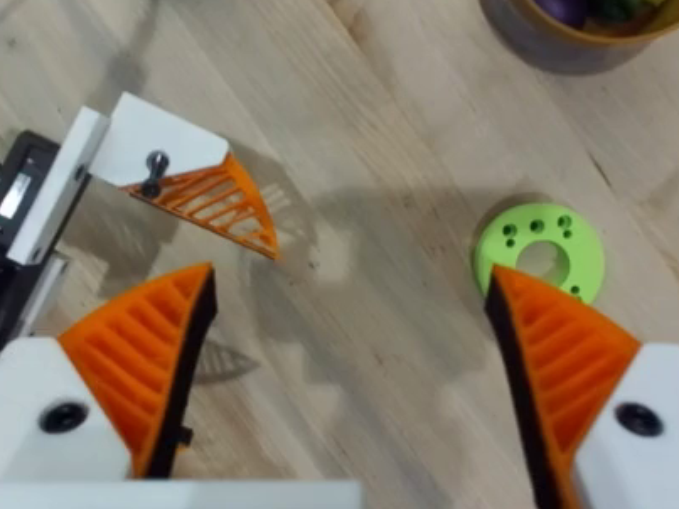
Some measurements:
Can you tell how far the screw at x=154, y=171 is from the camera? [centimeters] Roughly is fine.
27 centimeters
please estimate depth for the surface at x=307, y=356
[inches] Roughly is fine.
18 inches
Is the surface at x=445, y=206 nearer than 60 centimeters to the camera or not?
yes
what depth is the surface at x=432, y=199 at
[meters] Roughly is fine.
0.45 meters
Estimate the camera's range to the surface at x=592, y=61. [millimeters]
437 millimeters
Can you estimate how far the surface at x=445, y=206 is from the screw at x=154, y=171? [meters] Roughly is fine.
0.24 meters
